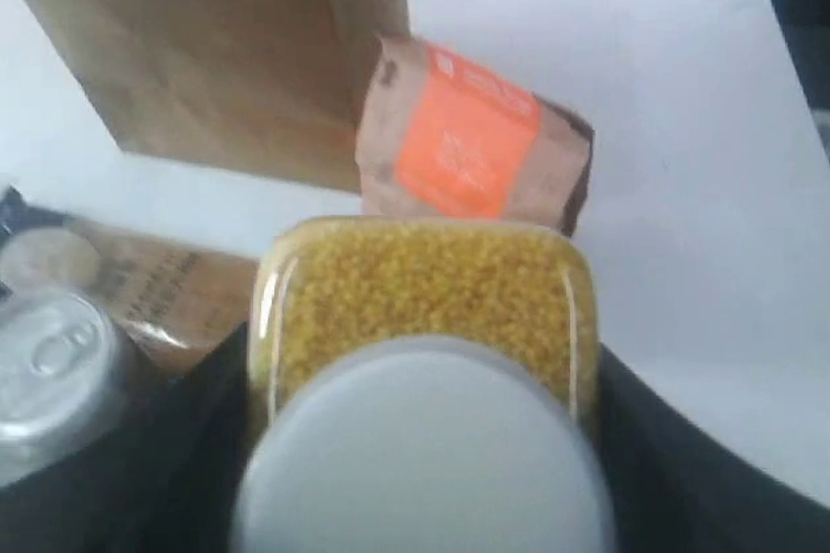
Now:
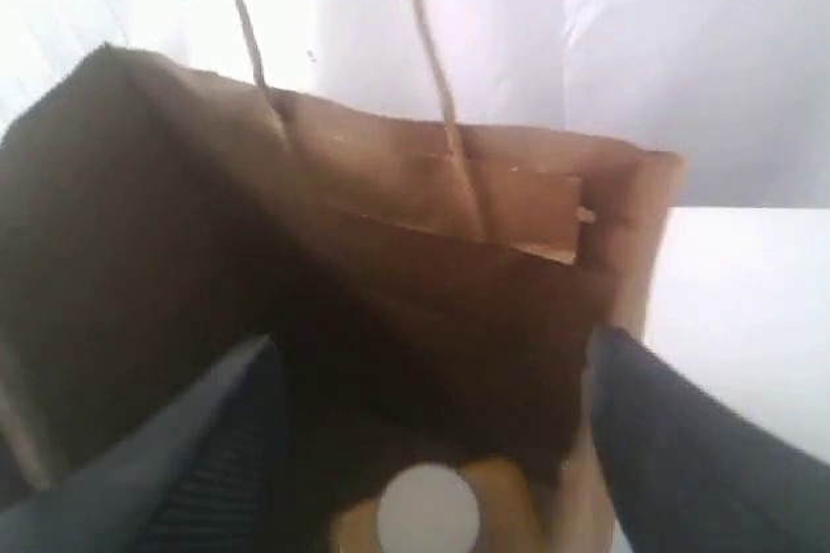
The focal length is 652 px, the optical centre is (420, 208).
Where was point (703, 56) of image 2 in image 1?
out of view
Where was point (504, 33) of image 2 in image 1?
out of view
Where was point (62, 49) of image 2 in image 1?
out of view
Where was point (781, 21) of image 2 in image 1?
out of view
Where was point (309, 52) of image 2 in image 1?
out of view
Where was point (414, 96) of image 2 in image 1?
out of view
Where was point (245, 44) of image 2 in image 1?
out of view
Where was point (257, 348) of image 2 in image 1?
on the gripper
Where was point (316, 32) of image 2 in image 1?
out of view
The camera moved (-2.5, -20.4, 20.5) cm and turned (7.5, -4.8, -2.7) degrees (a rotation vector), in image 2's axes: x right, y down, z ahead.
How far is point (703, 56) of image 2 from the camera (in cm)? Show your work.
In image 1: out of view, so can't triangulate
Estimated depth ≈ 52.9 cm
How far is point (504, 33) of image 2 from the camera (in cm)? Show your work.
In image 1: out of view, so can't triangulate
Estimated depth ≈ 54.7 cm
